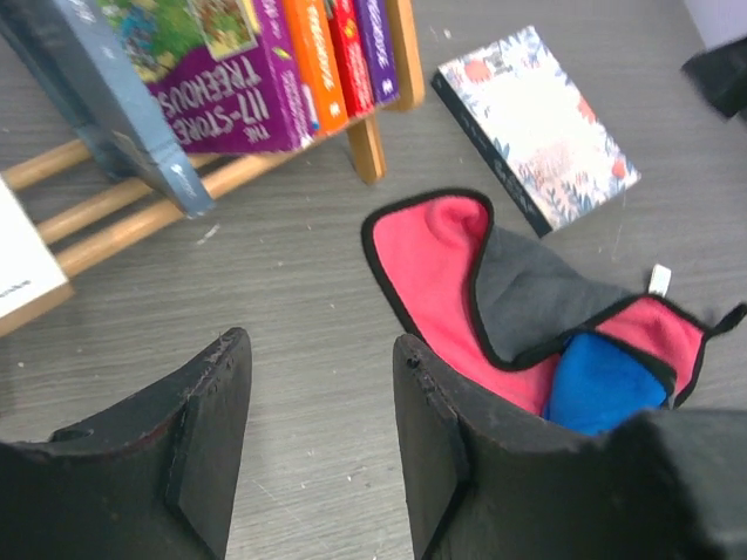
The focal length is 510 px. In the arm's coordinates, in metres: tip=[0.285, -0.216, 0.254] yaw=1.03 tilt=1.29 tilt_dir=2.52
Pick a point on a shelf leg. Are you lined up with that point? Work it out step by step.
Shelf leg: at (360, 141)
Spot straight below the gripper: (233, 435)
Gap right in the image ≈ 0.084 m
Gap up in the image ≈ 0.236 m
Image right, in the arm's axes = (cos(yaw), sin(yaw)) = (cos(1.03), sin(1.03)) = (0.515, 0.857)
Image up, in the arm's axes = (-sin(yaw), cos(yaw)) = (-0.857, 0.515)
Move = gap right · image right + gap up · image up = 0.084 · (0.515, 0.857) + 0.236 · (-0.857, 0.515) = (-0.159, 0.194) m
Target = tip + move = (0.285, -0.216) + (-0.159, 0.194) = (0.126, -0.022) m
Length of the move = √((-0.159)² + 0.194²) = 0.251 m
Lined up (within 0.02 m)? 0.251 ≥ 0.02, so no
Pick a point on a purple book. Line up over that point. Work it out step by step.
Purple book: at (374, 39)
Spot straight below the gripper: (233, 435)
Gap right in the image ≈ 0.055 m
Gap up in the image ≈ 0.225 m
Image right, in the arm's axes = (cos(yaw), sin(yaw)) = (cos(1.03), sin(1.03)) = (0.515, 0.857)
Image up, in the arm's axes = (-sin(yaw), cos(yaw)) = (-0.857, 0.515)
Move = gap right · image right + gap up · image up = 0.055 · (0.515, 0.857) + 0.225 · (-0.857, 0.515) = (-0.165, 0.163) m
Target = tip + move = (0.285, -0.216) + (-0.165, 0.163) = (0.120, -0.053) m
Length of the move = √((-0.165)² + 0.163²) = 0.232 m
Lined up already (within 0.02 m)? 0.232 ≥ 0.02, so no
